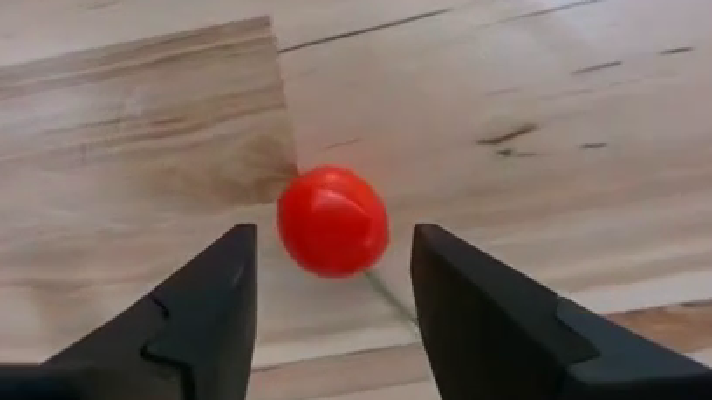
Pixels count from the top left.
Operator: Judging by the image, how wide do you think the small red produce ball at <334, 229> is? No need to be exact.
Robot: About 2 cm
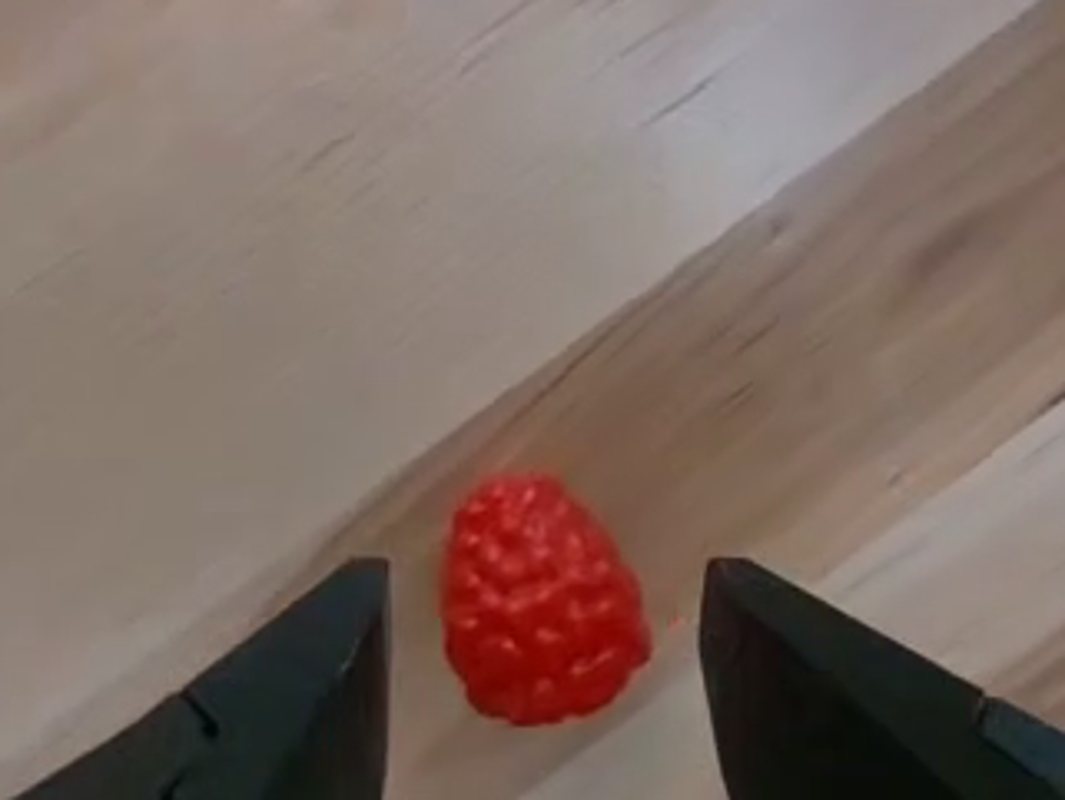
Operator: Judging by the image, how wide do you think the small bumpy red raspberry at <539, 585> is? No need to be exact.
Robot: About 2 cm
